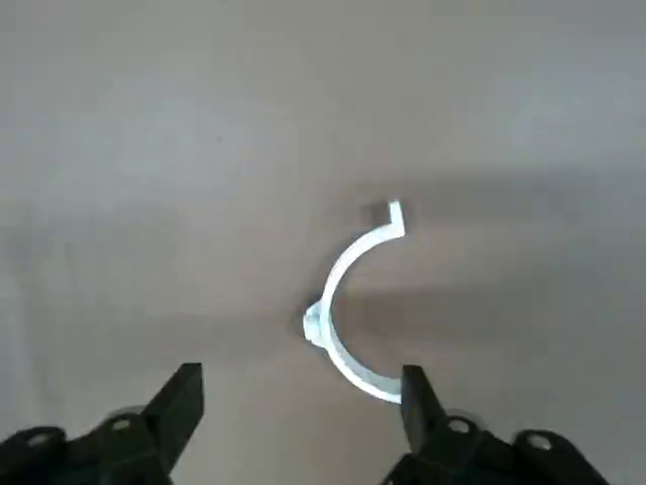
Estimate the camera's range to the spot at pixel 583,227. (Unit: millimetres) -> 230
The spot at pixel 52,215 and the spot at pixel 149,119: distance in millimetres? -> 90
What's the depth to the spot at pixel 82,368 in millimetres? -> 267
